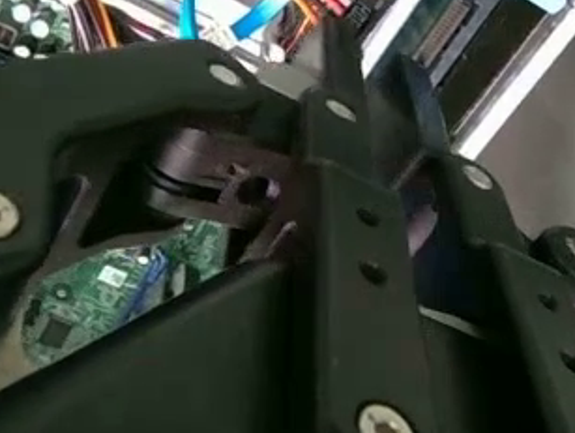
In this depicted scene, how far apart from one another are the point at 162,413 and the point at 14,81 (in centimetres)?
4.5

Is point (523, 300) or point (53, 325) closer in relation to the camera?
point (523, 300)

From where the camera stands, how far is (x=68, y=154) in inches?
3.48

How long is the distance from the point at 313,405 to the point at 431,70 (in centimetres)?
14.2

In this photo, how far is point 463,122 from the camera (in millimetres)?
206

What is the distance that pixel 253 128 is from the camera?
117mm

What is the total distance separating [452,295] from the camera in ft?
0.37

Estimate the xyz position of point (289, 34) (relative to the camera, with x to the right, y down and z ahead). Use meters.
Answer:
(0.001, -0.068, 0.274)

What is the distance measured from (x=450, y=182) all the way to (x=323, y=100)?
2.7cm

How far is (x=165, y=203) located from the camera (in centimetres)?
11.3

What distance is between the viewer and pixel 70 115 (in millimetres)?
89

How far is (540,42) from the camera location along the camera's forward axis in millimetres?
193

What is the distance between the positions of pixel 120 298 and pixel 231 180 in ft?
1.04

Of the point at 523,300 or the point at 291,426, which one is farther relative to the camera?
the point at 523,300

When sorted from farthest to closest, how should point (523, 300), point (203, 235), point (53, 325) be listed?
point (53, 325) → point (203, 235) → point (523, 300)

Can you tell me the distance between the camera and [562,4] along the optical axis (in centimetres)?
17.4

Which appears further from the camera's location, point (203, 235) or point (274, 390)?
point (203, 235)

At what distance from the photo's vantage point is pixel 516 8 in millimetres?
185

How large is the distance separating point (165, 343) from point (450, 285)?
0.05 meters

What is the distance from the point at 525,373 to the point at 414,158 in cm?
5.5

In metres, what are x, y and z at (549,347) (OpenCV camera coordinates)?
(0.031, 0.015, 0.090)

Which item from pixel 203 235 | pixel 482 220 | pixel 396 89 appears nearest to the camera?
pixel 482 220

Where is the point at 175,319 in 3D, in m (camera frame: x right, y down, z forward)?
(-0.012, 0.010, 0.079)
